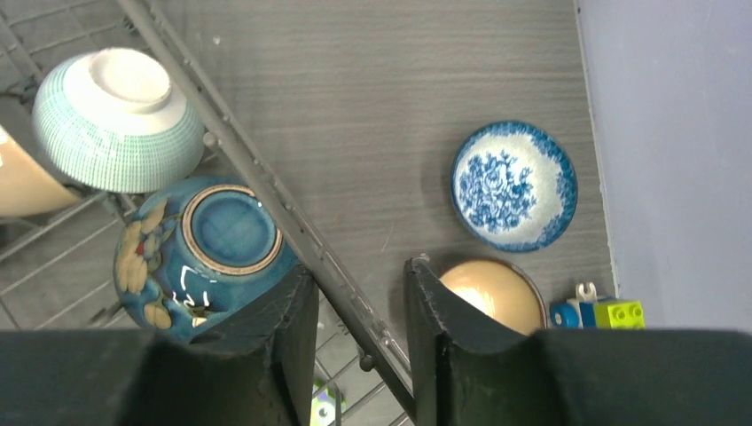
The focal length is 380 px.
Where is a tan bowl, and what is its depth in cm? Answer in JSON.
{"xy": [489, 283], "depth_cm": 34.8}
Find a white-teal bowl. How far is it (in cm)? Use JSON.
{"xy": [118, 126], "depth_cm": 22.7}
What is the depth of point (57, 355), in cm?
3.3
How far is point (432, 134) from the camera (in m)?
0.39
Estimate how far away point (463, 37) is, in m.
0.41
